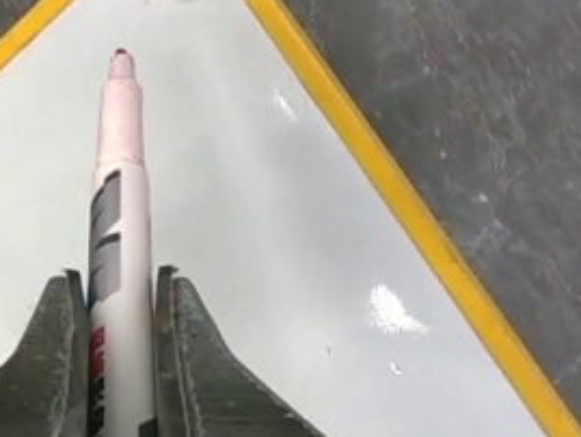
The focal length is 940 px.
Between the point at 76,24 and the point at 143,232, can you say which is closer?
the point at 143,232

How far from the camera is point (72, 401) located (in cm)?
9.1

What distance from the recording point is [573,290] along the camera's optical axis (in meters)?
0.44

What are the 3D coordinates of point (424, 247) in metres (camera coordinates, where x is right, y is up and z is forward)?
(0.027, -0.006, 0.206)

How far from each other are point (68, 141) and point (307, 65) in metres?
0.06

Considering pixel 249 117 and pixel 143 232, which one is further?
pixel 249 117

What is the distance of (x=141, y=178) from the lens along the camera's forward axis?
0.511ft

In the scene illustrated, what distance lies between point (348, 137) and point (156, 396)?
0.12 metres

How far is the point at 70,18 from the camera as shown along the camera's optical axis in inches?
8.61

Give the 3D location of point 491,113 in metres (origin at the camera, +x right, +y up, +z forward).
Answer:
(0.091, 0.049, 0.450)

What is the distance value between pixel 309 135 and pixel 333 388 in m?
0.06

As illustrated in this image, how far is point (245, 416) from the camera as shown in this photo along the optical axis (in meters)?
0.09

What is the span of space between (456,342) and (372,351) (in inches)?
0.71

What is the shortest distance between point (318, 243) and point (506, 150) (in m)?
0.26

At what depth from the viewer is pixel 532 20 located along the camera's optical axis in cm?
46.7

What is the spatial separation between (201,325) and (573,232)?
0.36 m

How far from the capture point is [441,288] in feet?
0.68

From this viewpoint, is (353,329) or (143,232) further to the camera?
(353,329)

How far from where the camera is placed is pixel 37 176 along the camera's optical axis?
9.07 inches

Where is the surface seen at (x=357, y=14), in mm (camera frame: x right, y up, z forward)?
(30, 95, 443)

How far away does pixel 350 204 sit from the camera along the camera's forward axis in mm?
207
